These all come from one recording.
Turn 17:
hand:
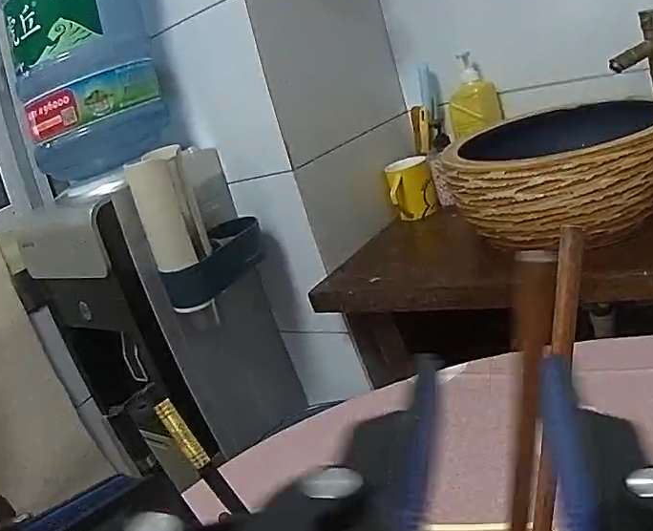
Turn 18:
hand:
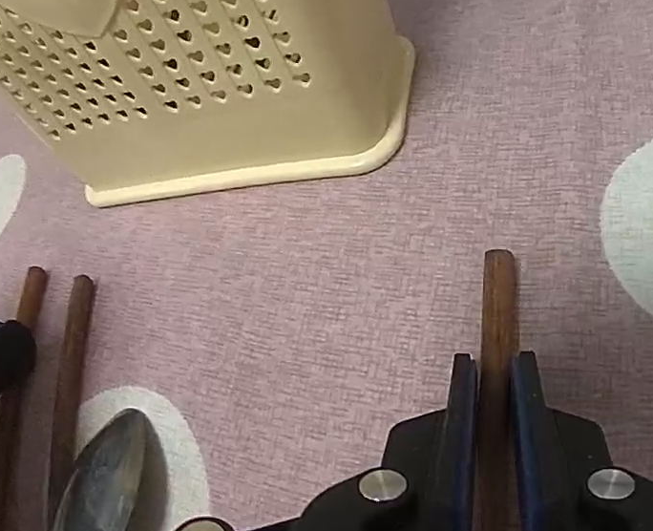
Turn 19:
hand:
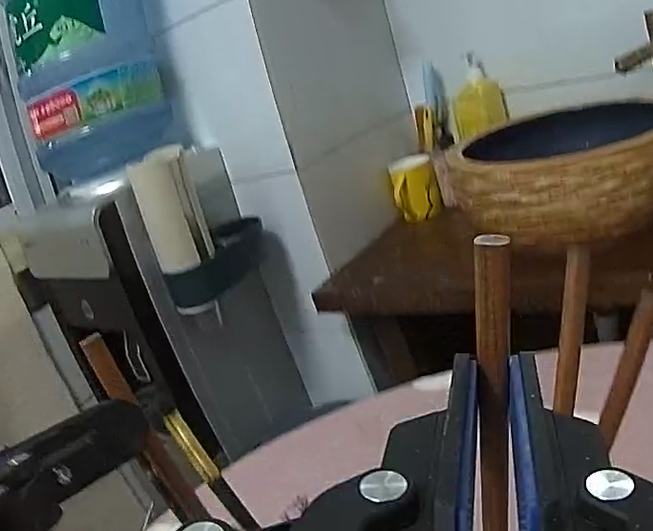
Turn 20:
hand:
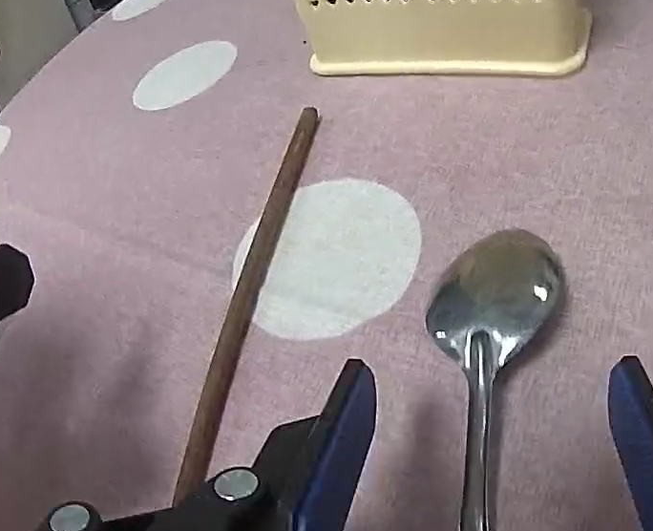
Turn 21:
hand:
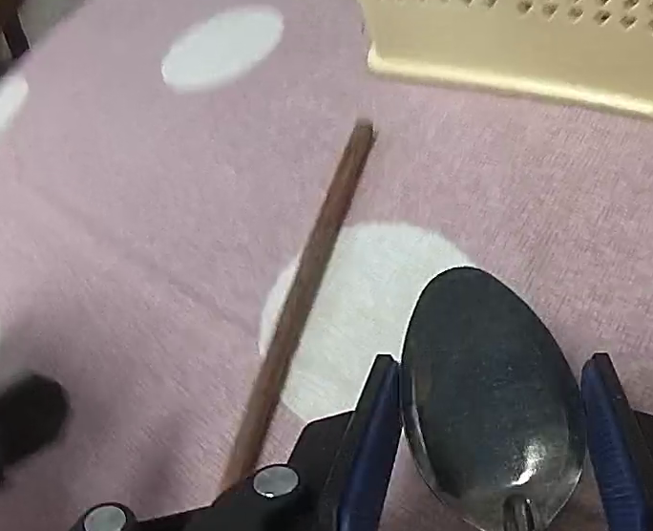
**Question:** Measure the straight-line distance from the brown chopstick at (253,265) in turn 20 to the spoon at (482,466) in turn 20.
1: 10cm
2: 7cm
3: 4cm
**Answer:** 1: 10cm

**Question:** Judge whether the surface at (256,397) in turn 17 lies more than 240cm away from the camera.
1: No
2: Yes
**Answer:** 1: No

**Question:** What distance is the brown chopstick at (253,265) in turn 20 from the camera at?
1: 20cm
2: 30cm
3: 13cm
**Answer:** 1: 20cm

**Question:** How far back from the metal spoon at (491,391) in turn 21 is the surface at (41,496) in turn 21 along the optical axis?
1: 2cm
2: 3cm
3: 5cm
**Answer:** 3: 5cm

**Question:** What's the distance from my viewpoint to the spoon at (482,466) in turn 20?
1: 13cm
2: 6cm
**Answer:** 1: 13cm

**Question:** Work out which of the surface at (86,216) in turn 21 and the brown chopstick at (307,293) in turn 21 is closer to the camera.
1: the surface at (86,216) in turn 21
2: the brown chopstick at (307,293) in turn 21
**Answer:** 2: the brown chopstick at (307,293) in turn 21

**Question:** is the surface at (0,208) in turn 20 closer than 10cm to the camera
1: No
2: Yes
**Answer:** 1: No

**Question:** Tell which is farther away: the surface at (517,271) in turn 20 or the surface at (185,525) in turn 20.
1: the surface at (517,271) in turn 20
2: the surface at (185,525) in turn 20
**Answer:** 1: the surface at (517,271) in turn 20

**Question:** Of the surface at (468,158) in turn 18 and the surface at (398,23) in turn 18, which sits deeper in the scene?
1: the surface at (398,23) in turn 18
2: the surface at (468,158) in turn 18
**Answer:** 1: the surface at (398,23) in turn 18

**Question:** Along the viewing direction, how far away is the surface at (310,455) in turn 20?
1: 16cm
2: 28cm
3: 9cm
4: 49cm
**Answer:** 3: 9cm

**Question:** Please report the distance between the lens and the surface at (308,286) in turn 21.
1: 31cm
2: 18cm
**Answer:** 2: 18cm

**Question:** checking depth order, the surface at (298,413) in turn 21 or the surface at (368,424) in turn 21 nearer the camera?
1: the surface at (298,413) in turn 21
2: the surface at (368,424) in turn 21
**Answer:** 2: the surface at (368,424) in turn 21

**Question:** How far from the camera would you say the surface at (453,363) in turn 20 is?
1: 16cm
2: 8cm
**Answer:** 1: 16cm

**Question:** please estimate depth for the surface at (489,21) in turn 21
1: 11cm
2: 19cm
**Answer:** 2: 19cm

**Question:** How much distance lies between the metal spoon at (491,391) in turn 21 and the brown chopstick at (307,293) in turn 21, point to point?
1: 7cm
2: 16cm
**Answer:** 1: 7cm

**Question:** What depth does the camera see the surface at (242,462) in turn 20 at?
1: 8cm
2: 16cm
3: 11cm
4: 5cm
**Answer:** 2: 16cm

